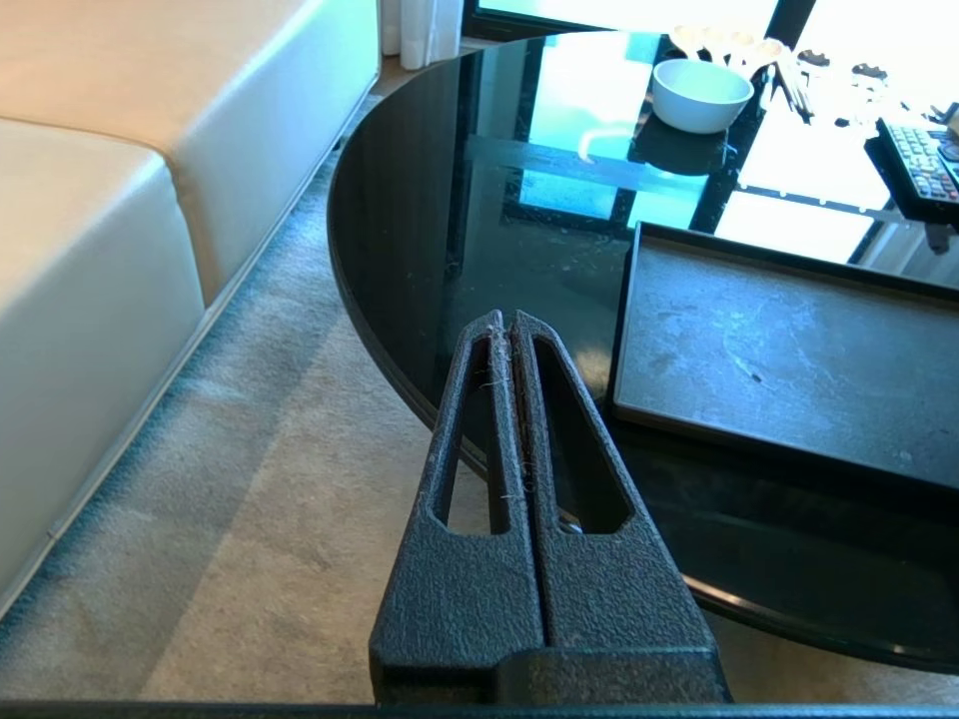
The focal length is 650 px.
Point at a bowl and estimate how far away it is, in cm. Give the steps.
Location: (701, 91)
Edges: (651, 87), (744, 106)
Span in pixels = √((744 - 651)² + (106 - 87)²) = 95 px
True span ≈ 11.2 cm
Distance = focal length × true span / span in pixels = 650 × 11.2 / 95 = 76.6 cm
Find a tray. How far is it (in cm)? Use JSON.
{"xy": [807, 360], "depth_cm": 53.5}
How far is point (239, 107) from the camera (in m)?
0.899
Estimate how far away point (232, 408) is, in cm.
102.4
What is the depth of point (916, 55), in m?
1.874
